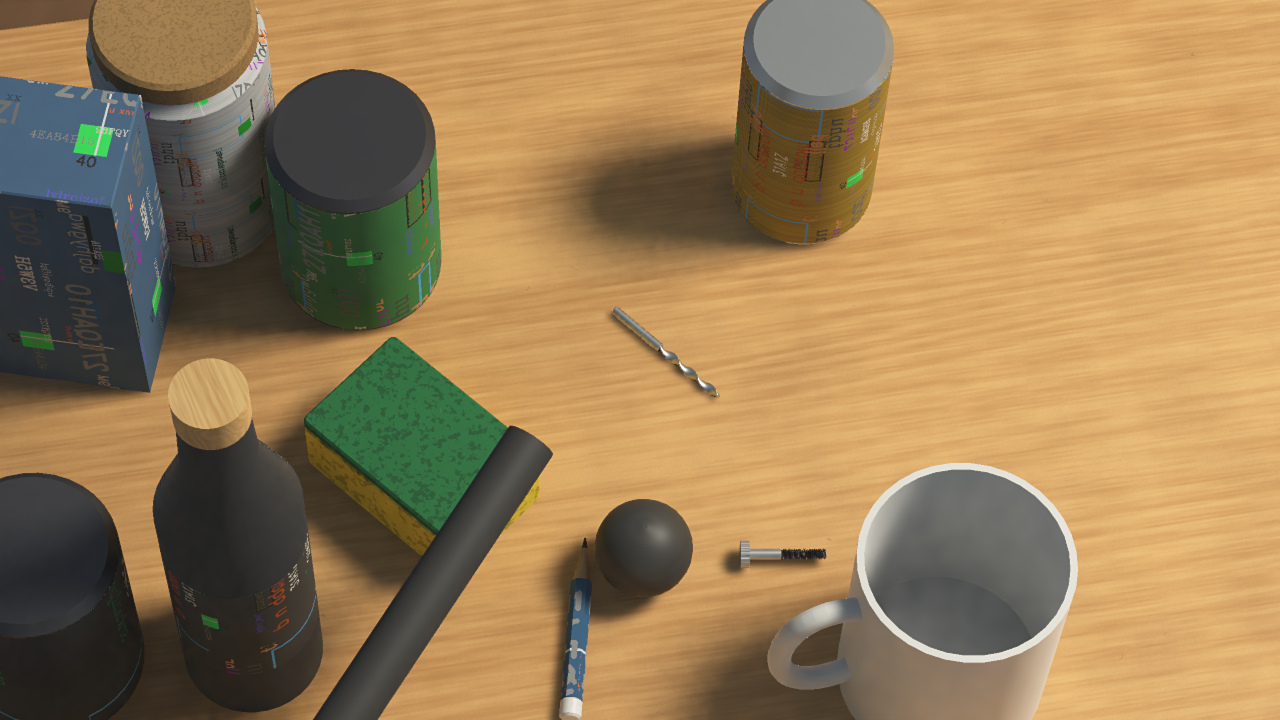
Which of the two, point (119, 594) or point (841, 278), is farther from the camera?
point (841, 278)

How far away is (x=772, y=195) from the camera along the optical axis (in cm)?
155.0

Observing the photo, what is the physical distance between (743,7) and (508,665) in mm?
363

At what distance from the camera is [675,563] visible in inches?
57.75

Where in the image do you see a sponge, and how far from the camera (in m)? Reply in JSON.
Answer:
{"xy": [403, 442], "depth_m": 1.482}

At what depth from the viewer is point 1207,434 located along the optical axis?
1.541 metres

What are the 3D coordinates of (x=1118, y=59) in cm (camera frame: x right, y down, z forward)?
(23.0, -14.4, 163.9)

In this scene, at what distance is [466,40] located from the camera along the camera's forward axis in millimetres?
1635

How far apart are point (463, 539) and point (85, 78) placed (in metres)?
0.371

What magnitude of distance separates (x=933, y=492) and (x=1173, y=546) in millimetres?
147

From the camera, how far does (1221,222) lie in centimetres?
159.6

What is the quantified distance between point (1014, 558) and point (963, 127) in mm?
253

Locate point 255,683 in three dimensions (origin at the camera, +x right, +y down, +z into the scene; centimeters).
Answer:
(-16.2, 13.6, 143.8)

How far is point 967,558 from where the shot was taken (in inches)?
58.23

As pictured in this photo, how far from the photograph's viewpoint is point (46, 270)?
4.764 feet

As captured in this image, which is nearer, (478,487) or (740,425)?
(478,487)

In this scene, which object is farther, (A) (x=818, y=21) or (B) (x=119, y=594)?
(A) (x=818, y=21)

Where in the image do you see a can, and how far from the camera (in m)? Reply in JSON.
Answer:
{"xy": [355, 198], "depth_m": 1.461}

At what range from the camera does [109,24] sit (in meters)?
1.455
